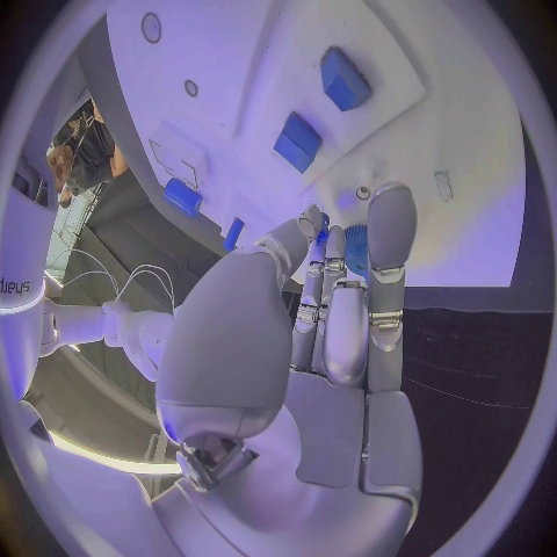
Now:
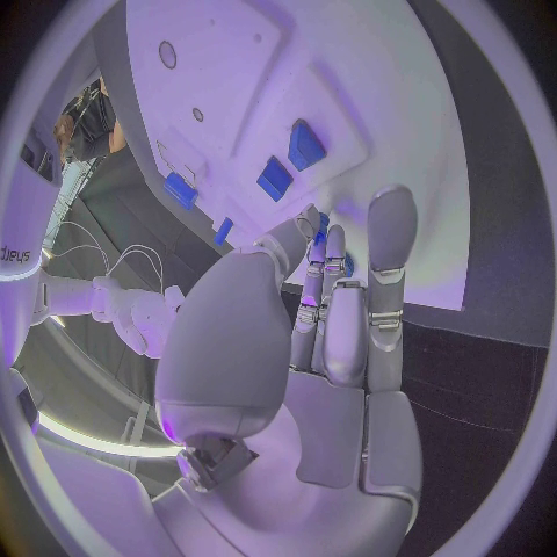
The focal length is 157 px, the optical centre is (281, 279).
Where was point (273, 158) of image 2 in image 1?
[293, 114]
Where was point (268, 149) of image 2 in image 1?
[286, 103]
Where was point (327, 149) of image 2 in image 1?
[373, 84]
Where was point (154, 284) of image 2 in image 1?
[168, 304]
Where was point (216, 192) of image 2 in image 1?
[222, 189]
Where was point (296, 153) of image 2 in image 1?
[338, 82]
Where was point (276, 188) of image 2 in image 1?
[303, 151]
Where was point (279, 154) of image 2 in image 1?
[302, 107]
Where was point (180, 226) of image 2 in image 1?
[190, 242]
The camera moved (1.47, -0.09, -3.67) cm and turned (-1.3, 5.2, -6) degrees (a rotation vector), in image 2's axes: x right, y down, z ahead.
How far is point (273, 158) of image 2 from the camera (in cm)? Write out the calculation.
Same point in image 1: (293, 114)
Lens distortion: too large to triangulate
Depth by eye ≈ 10.5 cm
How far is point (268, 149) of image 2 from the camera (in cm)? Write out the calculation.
Same point in image 1: (286, 103)
Lens distortion: too large to triangulate
Depth by eye ≈ 10.3 cm
